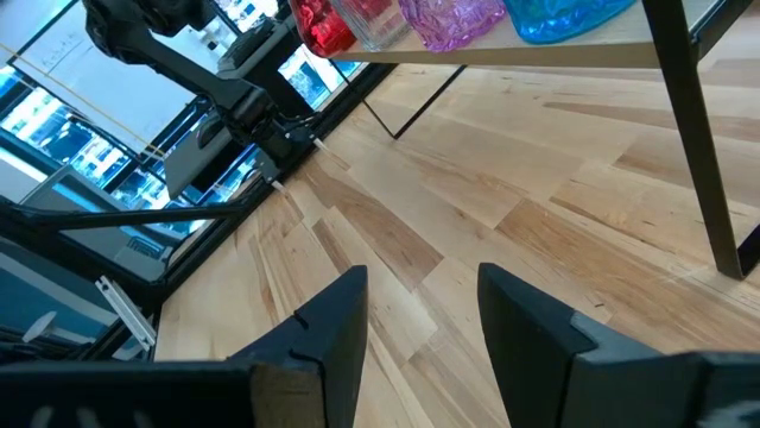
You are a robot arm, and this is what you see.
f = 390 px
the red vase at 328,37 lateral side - left
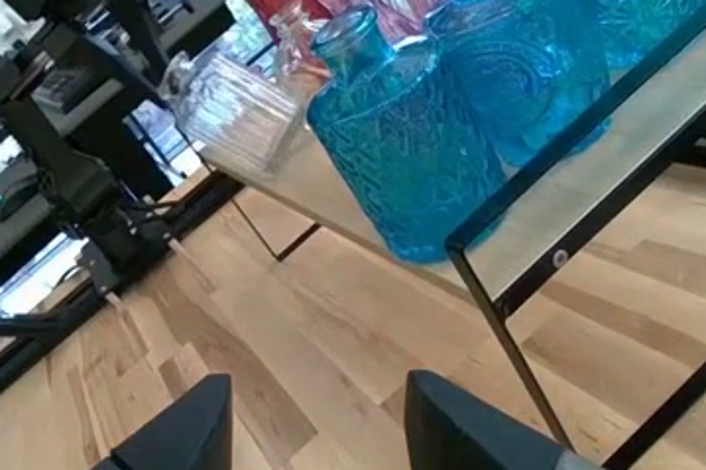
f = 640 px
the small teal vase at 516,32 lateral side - right
